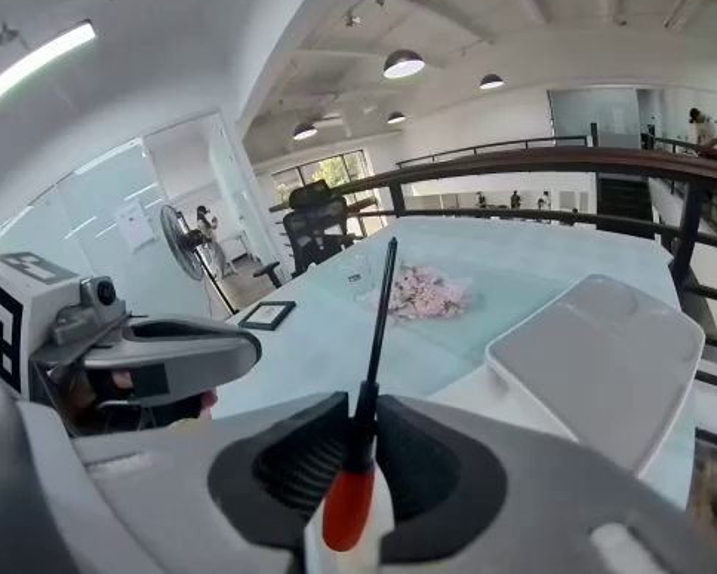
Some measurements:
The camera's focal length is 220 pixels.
- pixel (419, 289) distance to camera (meters): 0.4
- estimated 3D distance, pixel (285, 278) to pixel (345, 116) (meters): 4.4
- pixel (301, 301) camera distance (meters): 0.6
- pixel (285, 278) vs pixel (345, 116) closest: pixel (285, 278)
- viewer distance to pixel (215, 315) (meters): 2.5
- which nearer pixel (348, 86) or pixel (507, 162): pixel (507, 162)
- est. distance pixel (419, 289) to pixel (215, 315) (meters): 2.9
